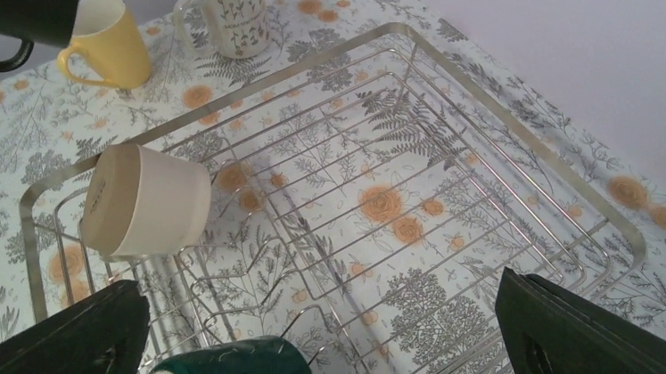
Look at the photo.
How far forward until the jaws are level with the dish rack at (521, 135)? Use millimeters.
242
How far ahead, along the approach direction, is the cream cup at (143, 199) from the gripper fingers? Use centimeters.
17.5
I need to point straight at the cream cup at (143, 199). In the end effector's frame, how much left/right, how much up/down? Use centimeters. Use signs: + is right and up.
-14.3, -7.8
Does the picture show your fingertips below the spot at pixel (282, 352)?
no
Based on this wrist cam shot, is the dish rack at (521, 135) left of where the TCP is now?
no
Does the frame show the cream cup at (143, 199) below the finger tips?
no
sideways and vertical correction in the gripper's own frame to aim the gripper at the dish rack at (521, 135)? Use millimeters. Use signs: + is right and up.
164, -48
